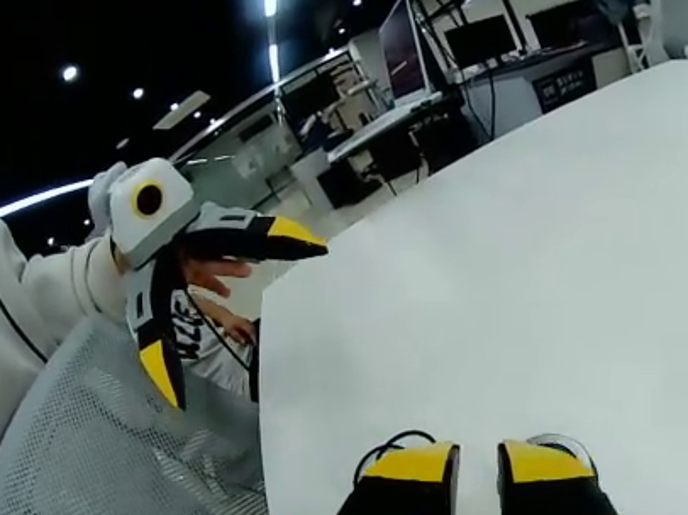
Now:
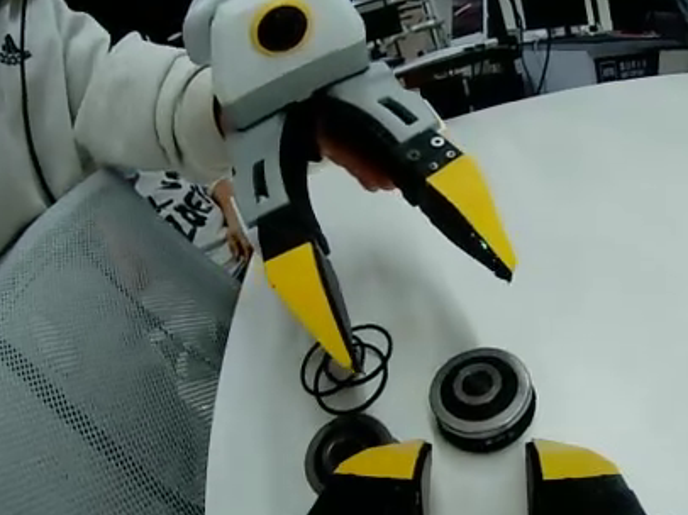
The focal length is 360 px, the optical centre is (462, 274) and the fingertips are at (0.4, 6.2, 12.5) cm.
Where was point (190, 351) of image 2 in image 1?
[216, 475]
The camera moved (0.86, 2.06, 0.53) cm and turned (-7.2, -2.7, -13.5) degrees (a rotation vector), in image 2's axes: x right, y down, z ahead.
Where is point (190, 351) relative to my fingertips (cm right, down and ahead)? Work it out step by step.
Same point in image 1: (216, 475)
Lens distortion: too large to triangulate
Estimated depth: about 21.6 cm
Right of the camera: about -21.2 cm
Down from the camera: about 6.0 cm
From the fingertips = (right, down, depth) - fingertips = (-21.2, 6.0, 21.6) - (0.4, 6.2, 12.5) = (-21.6, -0.2, 9.1) cm
If I closed now, would that point be between the fingertips? no
